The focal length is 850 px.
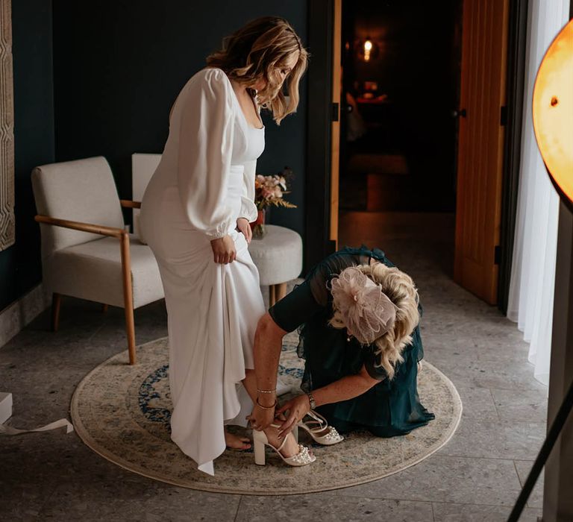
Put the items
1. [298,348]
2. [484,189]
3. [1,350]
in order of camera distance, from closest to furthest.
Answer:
1. [298,348]
2. [1,350]
3. [484,189]

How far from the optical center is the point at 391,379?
3.14 m

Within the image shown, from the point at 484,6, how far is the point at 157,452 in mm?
3319

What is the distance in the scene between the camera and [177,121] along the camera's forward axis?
278 cm

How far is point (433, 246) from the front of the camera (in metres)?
6.57

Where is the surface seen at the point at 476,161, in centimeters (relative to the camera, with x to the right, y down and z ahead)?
(116, -61, 519)

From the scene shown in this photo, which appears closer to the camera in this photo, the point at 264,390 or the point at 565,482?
the point at 565,482

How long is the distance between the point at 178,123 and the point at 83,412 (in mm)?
1320

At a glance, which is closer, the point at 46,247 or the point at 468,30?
the point at 46,247

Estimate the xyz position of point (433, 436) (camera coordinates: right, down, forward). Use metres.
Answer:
(0.55, 0.66, 3.21)

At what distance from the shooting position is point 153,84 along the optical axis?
17.3 ft

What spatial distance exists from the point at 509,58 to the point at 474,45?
0.53m

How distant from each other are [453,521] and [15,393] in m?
1.96

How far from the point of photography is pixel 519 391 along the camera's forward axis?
145 inches

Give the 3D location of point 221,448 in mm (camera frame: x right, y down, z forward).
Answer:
(-223, 642, 2904)

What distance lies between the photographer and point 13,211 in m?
4.38

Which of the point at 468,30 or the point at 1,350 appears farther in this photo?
the point at 468,30

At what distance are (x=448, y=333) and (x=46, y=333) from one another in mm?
2102

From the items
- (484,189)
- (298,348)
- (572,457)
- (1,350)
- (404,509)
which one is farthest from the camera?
(484,189)

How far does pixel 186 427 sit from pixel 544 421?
1410mm

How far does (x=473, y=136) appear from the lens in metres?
5.23

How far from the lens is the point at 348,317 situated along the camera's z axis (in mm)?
2771

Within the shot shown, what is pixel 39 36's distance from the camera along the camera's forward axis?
496 centimetres
